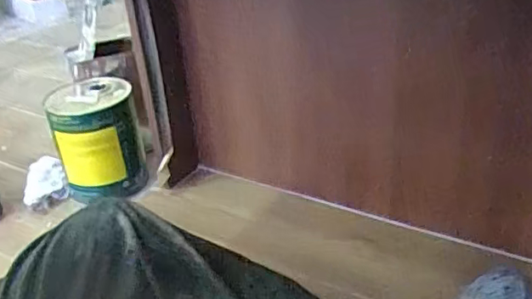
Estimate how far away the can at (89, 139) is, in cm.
103.9
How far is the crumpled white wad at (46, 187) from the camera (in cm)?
110.4
